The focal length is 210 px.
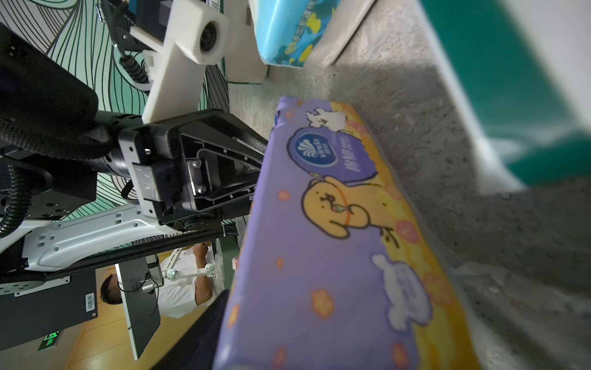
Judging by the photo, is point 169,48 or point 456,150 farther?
point 169,48

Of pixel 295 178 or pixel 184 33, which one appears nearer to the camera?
pixel 295 178

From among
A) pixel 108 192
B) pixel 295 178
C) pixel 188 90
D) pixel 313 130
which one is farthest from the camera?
pixel 108 192

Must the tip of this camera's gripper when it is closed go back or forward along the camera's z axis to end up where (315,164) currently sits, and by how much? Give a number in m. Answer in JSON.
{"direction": "back", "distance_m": 0.018}

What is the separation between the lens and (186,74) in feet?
0.505

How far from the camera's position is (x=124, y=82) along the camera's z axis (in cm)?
50.0

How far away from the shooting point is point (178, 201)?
0.547 feet

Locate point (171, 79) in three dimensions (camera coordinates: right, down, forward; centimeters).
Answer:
(-9.1, -6.8, 14.5)

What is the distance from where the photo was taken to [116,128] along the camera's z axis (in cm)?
17.1

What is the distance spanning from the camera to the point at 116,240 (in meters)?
0.326

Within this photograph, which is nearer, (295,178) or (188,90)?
(295,178)

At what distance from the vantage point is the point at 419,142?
10.4 centimetres

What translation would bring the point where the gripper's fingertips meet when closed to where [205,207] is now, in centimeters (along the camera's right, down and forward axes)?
(-7.8, -3.2, 7.4)

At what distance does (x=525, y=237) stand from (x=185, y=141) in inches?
7.29

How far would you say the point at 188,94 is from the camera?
166mm

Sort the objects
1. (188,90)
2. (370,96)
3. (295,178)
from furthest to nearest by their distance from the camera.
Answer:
(188,90) → (370,96) → (295,178)

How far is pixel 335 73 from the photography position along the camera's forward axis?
0.507ft

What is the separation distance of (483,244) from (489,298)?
2.1 centimetres

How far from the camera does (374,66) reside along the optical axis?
0.402 feet

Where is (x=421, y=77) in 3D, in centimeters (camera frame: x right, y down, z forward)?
(5.7, -4.6, 9.8)

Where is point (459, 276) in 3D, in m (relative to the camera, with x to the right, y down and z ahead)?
(0.073, 0.040, 0.096)

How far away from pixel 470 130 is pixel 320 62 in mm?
101

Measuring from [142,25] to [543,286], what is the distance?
9.31 inches

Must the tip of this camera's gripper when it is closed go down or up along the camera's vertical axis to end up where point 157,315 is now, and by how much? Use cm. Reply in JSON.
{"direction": "down", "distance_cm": 43.4}

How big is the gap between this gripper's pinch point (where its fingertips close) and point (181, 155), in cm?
12.7

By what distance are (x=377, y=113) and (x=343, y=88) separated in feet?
0.122

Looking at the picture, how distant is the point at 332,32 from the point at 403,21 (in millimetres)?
39
